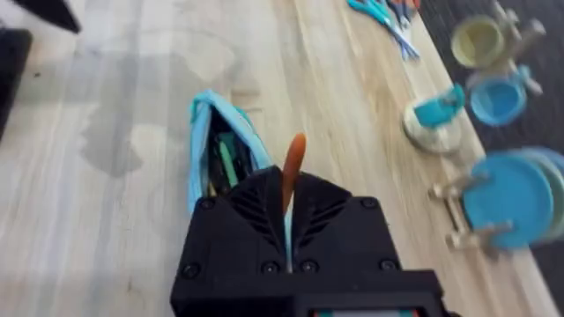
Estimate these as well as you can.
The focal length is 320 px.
Query: distance camera point (x=88, y=92)
Give it in inches.
Result: approximately 17.9 in
Query: Is point (x=186, y=204) more distant from the camera than 35 in? True or false?
Result: false
Query: Would you say point (x=258, y=177) or point (x=548, y=99) is farther from the camera?
Result: point (x=548, y=99)
Query: Is it the case that point (x=116, y=298) lies farther from the camera than point (x=383, y=133)? True or false?
Result: false
Query: distance camera point (x=105, y=15)
Give it in inches.
Result: approximately 21.0 in
Query: How much distance lies between point (x=383, y=133) and point (x=186, y=204), point to point (inches)?
Result: approximately 12.4 in
Query: What is the true 3D distance from point (x=105, y=15) to point (x=88, y=92) (inches)?
Result: approximately 6.5 in
